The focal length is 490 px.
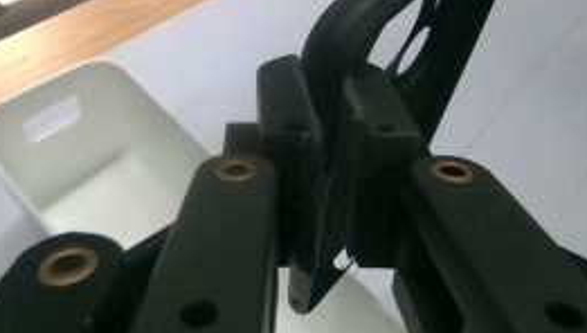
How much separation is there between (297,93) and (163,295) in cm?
5.6

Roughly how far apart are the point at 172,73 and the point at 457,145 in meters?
0.265

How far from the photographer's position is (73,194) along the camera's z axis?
0.355 meters

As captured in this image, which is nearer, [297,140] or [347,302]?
[297,140]

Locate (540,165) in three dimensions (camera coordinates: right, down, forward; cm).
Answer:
(21.7, -0.1, 43.3)

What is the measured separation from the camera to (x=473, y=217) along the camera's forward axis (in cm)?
7.1

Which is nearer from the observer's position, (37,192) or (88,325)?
(88,325)

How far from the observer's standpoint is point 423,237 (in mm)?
76

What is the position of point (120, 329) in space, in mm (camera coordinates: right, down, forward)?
(-23, 21, 64)

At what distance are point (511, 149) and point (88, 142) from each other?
35.4 centimetres

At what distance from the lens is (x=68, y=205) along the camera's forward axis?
34.9 centimetres

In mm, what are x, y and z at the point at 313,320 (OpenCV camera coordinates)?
(12, 96, 310)

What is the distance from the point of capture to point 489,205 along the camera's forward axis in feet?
0.240

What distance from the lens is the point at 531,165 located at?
1.414ft

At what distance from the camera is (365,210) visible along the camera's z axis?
0.092 meters

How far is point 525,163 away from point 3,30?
57.24 inches

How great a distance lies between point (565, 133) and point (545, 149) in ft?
0.112

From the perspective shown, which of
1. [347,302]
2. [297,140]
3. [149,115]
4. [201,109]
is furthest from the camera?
[201,109]

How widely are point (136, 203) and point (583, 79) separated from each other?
1.506ft

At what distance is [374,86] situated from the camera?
4.07 inches

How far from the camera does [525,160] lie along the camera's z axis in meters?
0.433

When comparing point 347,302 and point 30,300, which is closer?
point 30,300

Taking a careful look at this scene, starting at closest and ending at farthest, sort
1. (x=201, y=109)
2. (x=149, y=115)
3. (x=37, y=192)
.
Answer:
(x=149, y=115), (x=37, y=192), (x=201, y=109)
